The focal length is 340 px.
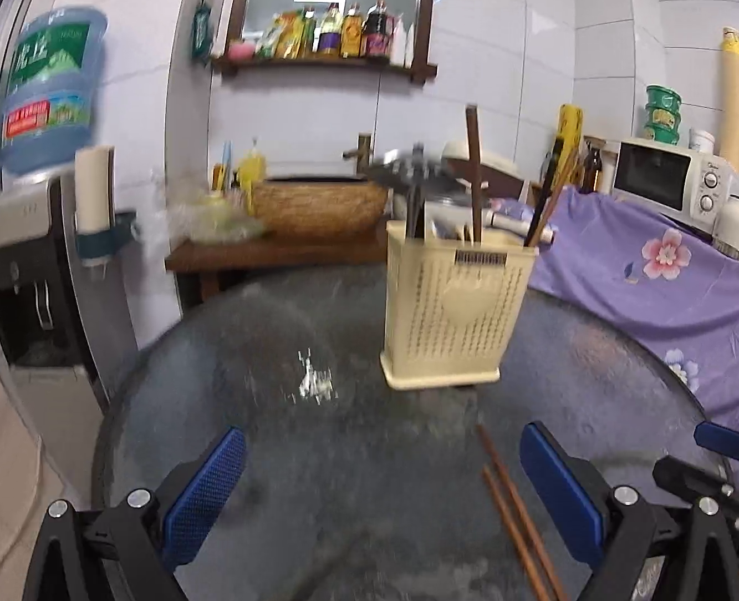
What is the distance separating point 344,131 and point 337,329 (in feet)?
3.02

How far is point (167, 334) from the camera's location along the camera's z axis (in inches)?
16.36

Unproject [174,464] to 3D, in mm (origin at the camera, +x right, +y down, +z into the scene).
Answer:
(-171, 136, 232)

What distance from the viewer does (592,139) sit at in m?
1.04

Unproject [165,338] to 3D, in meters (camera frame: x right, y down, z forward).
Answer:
(-0.284, 0.047, 0.410)

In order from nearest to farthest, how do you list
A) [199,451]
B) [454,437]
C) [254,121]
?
[199,451]
[454,437]
[254,121]

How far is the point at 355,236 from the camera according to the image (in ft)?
2.94

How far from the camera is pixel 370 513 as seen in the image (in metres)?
0.21

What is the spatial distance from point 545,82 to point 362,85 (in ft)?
2.70

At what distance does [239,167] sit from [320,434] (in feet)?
3.35

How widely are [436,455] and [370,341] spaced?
0.648 feet

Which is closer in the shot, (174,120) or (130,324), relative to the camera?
(174,120)

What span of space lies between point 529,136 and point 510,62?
345mm

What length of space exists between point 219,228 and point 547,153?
135.9 centimetres

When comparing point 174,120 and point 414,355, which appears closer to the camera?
point 414,355

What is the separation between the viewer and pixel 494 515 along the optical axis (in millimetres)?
210

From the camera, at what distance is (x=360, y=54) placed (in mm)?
920

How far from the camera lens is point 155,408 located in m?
0.29

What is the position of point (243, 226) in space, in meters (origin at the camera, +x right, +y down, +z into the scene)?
(-0.329, -0.197, 0.831)

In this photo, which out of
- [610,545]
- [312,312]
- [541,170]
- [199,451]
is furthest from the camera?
[541,170]

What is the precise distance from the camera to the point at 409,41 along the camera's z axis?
38.07 inches

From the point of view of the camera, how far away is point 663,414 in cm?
30.3

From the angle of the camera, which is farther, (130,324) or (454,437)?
(130,324)
